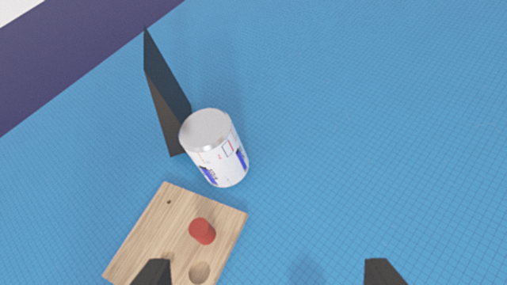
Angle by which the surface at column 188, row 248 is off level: 0 deg
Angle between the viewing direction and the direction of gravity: 37 deg
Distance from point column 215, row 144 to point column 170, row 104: 11.9 centimeters
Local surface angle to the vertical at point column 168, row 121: 0 deg
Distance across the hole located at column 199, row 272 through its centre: 3.0 centimeters
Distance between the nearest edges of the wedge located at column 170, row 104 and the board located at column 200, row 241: 5.2 centimeters
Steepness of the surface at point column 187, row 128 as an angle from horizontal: 1 deg
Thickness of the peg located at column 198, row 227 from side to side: 2.8 centimeters
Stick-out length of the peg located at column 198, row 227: 3.2 centimeters
